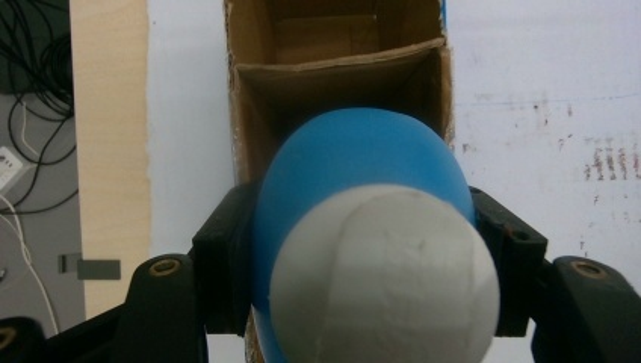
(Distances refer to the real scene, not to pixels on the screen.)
1. The spot at pixel [239, 215] and the spot at pixel [86, 44]: distance? Tell me briefly.
Around 36.8cm.
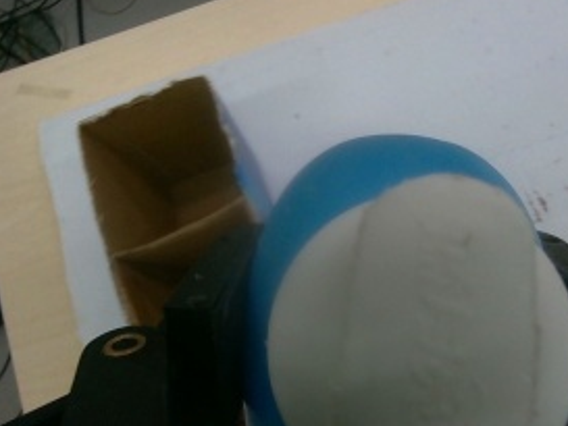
2. The spot at pixel [34, 422] and the spot at pixel [558, 7]: distance? Tell me briefly.
Around 57.5cm.
